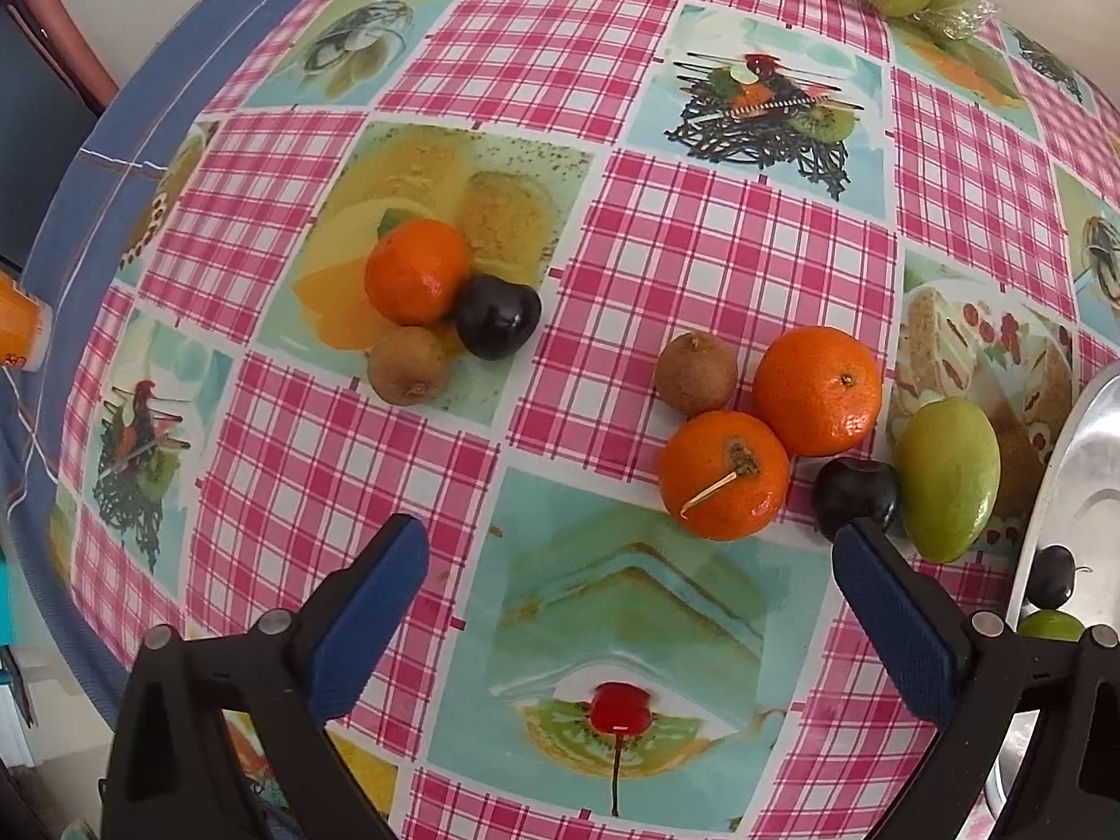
Q: Depth reading at the brown kiwi at (695, 372)?
A: 13.8 cm.
Q: Planning a pinch grasp: is the brown kiwi at (695, 372) narrower than the 5 cm finger gap?
A: Yes.
Q: How far from the camera would you say the small orange at (818, 387) is?
A: 12.7 cm.
